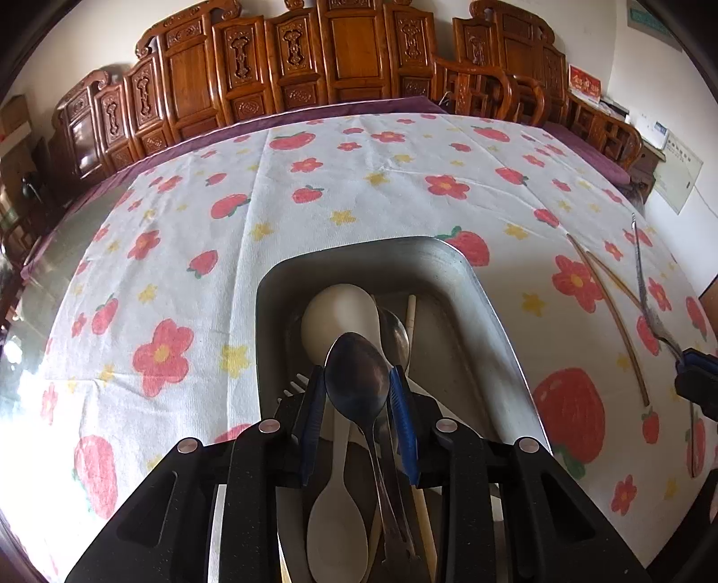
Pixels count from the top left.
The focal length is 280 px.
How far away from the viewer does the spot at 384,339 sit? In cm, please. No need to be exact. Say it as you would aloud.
Sixteen centimetres.

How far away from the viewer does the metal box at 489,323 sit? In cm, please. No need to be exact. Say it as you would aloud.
Fourteen centimetres.

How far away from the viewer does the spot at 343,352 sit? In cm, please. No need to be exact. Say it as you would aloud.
Twelve centimetres.

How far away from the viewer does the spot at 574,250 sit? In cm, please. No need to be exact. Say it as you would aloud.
Twenty-three centimetres.

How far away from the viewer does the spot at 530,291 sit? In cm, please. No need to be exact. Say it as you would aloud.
Twenty centimetres.

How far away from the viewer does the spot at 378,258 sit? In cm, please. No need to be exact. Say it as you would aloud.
Seventeen centimetres.

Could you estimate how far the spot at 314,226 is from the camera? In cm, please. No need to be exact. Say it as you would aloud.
Twenty-six centimetres.

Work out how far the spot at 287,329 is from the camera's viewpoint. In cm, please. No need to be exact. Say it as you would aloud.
Eighteen centimetres.

